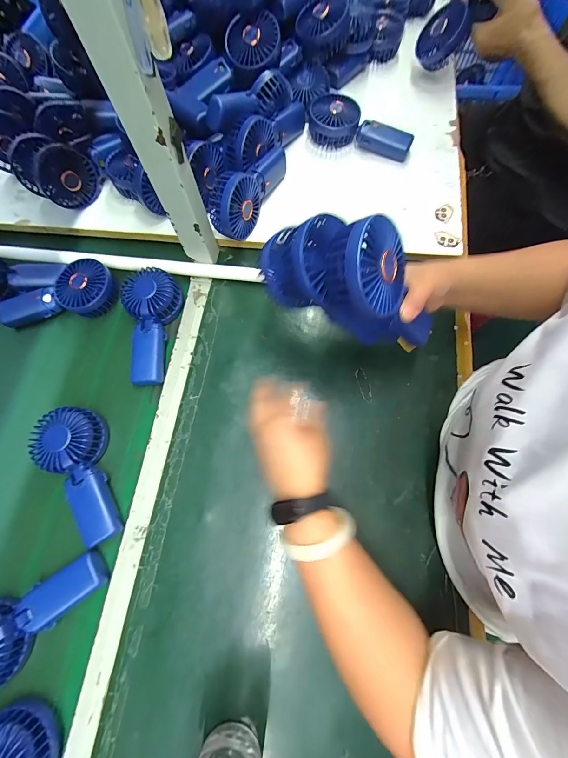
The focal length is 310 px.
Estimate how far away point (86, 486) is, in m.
0.39
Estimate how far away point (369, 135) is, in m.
0.53
